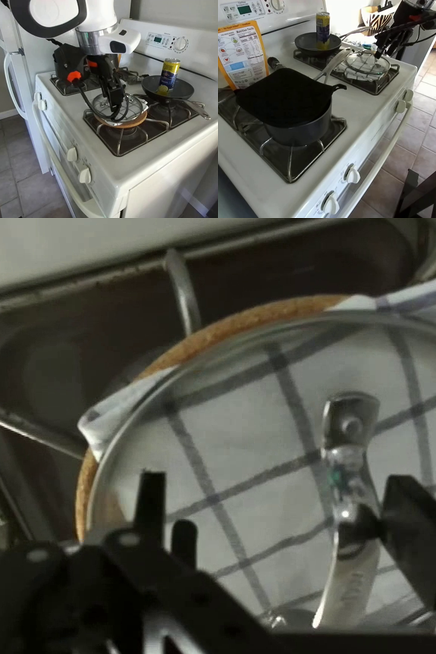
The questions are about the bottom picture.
Question: Give me the depth of the arched metal handle at pixel column 351, row 479. Reply in plain English.
Answer: Roughly 18.8 centimeters from the viewpoint.

Question: Give the depth of pixel column 422, row 502 relative to the camera. Reply in plain English.
Answer: Around 14.9 centimeters.

Question: Which of the two, pixel column 139, row 355 or pixel column 404, row 429, is further from the camera? Reply in plain English.
Answer: The more distant is pixel column 139, row 355.

Question: How far from the arched metal handle at pixel column 351, row 479 is pixel column 404, row 429? Reply in plain English.
Answer: I'd say 3.3 centimeters.

